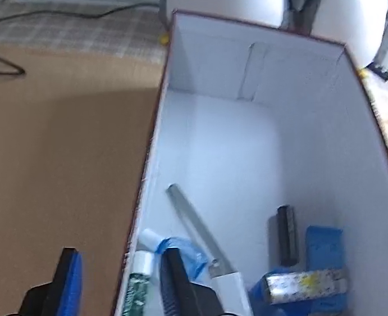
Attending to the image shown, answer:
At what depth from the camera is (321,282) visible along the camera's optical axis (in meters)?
0.252

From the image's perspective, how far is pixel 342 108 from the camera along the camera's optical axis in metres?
0.340

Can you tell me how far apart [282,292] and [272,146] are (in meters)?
0.167

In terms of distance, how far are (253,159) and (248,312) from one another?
0.167m

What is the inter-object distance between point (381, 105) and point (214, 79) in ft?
0.897

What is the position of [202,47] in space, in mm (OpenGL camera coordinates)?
(12, 116, -355)

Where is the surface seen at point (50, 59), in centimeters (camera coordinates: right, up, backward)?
(-18.3, 13.2, -41.2)

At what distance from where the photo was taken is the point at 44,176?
298 millimetres

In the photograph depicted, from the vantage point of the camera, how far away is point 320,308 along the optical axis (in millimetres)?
254

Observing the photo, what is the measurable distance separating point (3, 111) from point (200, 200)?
0.784 ft

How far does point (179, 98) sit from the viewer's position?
0.388m

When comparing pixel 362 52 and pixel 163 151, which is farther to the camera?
pixel 362 52

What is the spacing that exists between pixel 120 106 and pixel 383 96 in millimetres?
398

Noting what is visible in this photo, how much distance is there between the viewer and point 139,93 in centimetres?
38.8

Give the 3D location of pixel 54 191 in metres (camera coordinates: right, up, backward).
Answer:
(-0.124, -0.030, -0.291)

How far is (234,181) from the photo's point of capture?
32.7cm

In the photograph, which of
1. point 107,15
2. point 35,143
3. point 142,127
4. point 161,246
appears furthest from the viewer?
point 107,15

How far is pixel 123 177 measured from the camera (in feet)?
1.025

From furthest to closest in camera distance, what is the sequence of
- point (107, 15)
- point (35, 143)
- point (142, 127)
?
1. point (107, 15)
2. point (142, 127)
3. point (35, 143)

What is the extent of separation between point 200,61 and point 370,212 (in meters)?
0.230

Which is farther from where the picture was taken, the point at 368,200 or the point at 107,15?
the point at 107,15

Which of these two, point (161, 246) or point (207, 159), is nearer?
point (161, 246)

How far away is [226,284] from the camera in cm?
22.8
